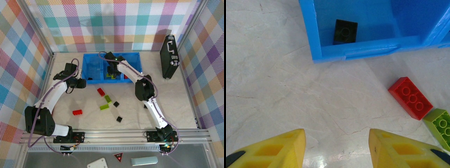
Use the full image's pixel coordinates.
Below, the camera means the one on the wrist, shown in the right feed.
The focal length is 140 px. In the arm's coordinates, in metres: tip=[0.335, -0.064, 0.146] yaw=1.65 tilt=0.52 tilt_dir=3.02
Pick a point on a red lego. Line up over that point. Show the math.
Red lego: pixel (410, 97)
Going straight down, the gripper lands at: (327, 110)
Offset right in the picture ≈ 0.128 m
Offset up in the picture ≈ 0.019 m
Picture right, in the arm's axes = (cos(yaw), sin(yaw)) = (cos(1.65), sin(1.65)) = (-0.079, 0.997)
Picture up, in the arm's axes = (-sin(yaw), cos(yaw)) = (-0.997, -0.079)
Move = offset right · picture right + offset up · picture up = 0.128 · (-0.079, 0.997) + 0.019 · (-0.997, -0.079) = (-0.029, 0.126) m
Goal = tip + move = (0.335, -0.064) + (-0.029, 0.126) = (0.306, 0.062) m
Distance to move = √((-0.029)² + 0.126²) = 0.129 m
Already lined up (within 0.02 m)? 0.129 ≥ 0.02, so no
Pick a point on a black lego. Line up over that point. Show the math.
Black lego: pixel (345, 31)
Going straight down, the gripper lands at: (327, 110)
Offset right in the picture ≈ 0.024 m
Offset up in the picture ≈ 0.116 m
Picture right, in the arm's axes = (cos(yaw), sin(yaw)) = (cos(1.65), sin(1.65)) = (-0.079, 0.997)
Picture up, in the arm's axes = (-sin(yaw), cos(yaw)) = (-0.997, -0.079)
Move = offset right · picture right + offset up · picture up = 0.024 · (-0.079, 0.997) + 0.116 · (-0.997, -0.079) = (-0.118, 0.015) m
Goal = tip + move = (0.335, -0.064) + (-0.118, 0.015) = (0.217, -0.049) m
Distance to move = √((-0.118)² + 0.015²) = 0.119 m
Already lined up (within 0.02 m)? 0.119 ≥ 0.02, so no
